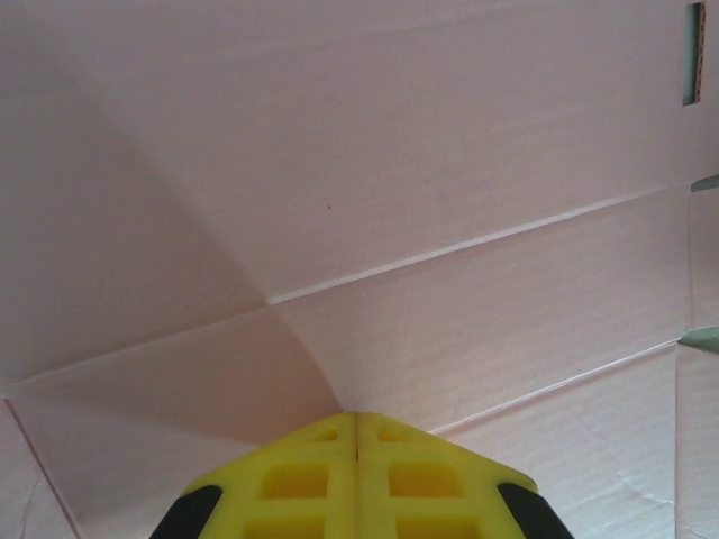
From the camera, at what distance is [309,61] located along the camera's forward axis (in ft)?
0.249

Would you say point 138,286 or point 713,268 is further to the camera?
point 713,268

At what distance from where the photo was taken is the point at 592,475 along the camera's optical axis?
11.9 centimetres

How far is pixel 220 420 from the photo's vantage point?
88 mm

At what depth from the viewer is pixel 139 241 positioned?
0.249ft

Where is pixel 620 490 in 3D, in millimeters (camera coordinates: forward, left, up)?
(123, -76, -62)

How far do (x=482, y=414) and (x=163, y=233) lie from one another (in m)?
0.080

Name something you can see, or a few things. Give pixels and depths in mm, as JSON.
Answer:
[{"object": "pink card", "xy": [451, 168], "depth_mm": 87}]

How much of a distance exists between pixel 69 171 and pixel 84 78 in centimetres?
1.5

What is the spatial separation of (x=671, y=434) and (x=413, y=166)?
0.109m

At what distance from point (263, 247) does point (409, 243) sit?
0.094 ft

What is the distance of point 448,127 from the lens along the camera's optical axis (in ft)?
0.279

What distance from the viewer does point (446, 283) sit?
0.093 meters

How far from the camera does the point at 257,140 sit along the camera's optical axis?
0.252 ft

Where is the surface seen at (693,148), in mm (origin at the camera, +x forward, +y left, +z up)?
(101, -79, 28)

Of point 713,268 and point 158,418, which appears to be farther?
point 713,268

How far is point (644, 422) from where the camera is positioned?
11.9cm
